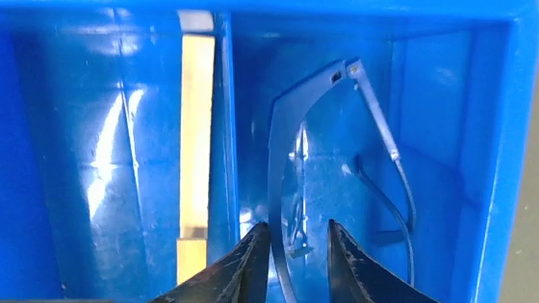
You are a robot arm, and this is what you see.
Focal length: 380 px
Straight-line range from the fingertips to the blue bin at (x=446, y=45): 3.6 in.
